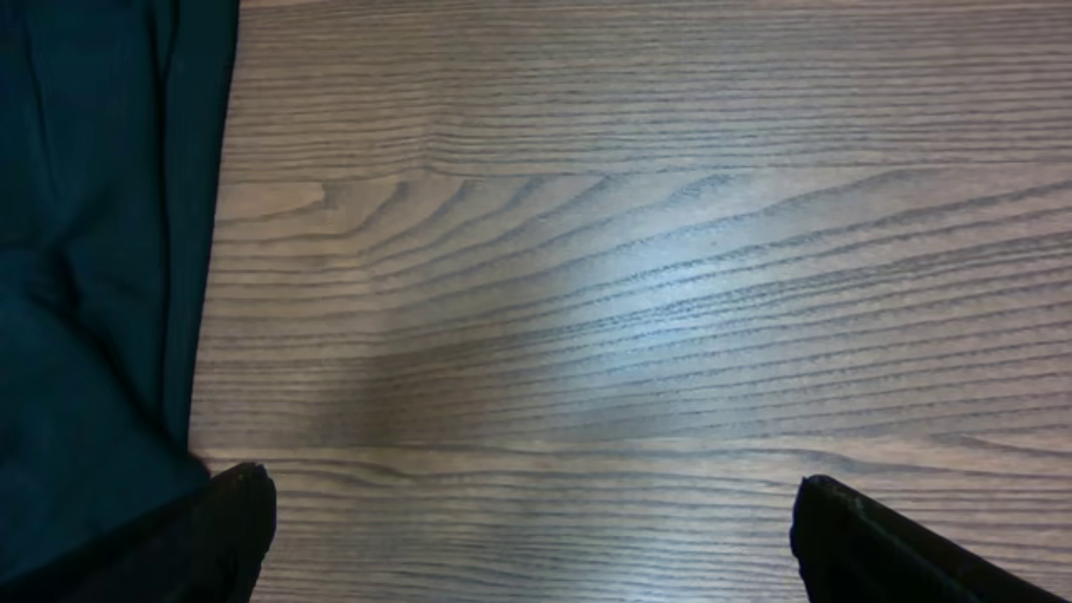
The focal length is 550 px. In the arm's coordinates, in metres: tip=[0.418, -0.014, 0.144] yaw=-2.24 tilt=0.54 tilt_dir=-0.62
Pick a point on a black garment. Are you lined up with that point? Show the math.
Black garment: pixel (113, 64)
Going straight down, the gripper lands at: (546, 406)
Offset right in the image: about -0.198 m
Offset up in the image: about 0.154 m
Image right, in the arm's axes = (cos(yaw), sin(yaw)) = (cos(-2.24), sin(-2.24)) = (-0.620, -0.784)
Image up, in the arm's axes = (-sin(yaw), cos(yaw)) = (0.784, -0.620)
Move = offset right * image right + offset up * image up = -0.198 * (-0.620, -0.784) + 0.154 * (0.784, -0.620) = (0.243, 0.060) m
Target = tip + move = (0.418, -0.014) + (0.243, 0.060) = (0.661, 0.046) m
Length of the move = sqrt(0.243^2 + 0.060^2) = 0.250 m
Lined up (within 0.02 m)? 0.250 >= 0.02, so no
